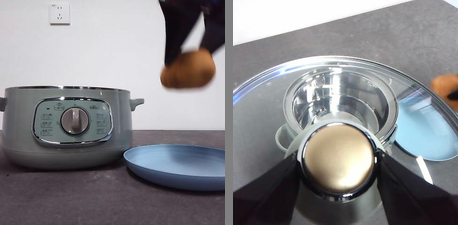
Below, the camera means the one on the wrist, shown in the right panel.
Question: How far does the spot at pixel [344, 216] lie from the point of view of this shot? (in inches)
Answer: It's 4.5 inches away.

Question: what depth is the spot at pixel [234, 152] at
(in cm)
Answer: Close to 50.3 centimeters.

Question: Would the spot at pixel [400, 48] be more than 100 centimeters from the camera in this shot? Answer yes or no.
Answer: No

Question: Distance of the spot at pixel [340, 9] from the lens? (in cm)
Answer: Roughly 89.3 centimeters.

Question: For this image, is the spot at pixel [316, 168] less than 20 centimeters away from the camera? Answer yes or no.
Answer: Yes

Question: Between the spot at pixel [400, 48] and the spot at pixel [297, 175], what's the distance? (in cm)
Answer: They're about 76.9 centimeters apart.

